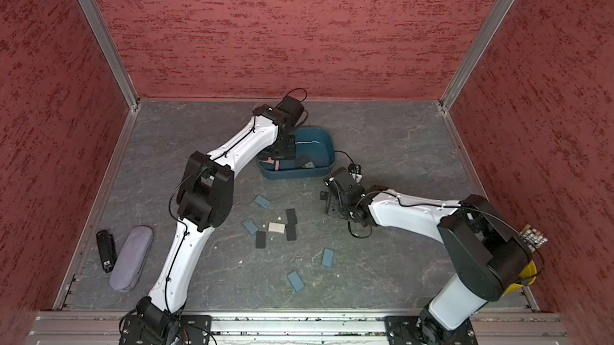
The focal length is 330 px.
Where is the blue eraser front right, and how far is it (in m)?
(328, 256), 0.867 m
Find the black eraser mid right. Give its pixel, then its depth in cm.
(306, 161), 101.8 cm
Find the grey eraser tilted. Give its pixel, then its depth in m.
(342, 241), 0.896 m
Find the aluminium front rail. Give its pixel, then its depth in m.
(303, 335), 0.768 m
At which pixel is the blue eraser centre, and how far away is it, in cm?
(249, 224), 91.7 cm
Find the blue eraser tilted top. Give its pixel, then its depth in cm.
(263, 202), 96.2 cm
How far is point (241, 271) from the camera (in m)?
0.85
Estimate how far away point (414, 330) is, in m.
0.76
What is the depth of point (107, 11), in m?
0.99
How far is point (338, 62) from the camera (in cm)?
112.0
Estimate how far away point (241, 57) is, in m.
1.11
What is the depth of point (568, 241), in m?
0.75
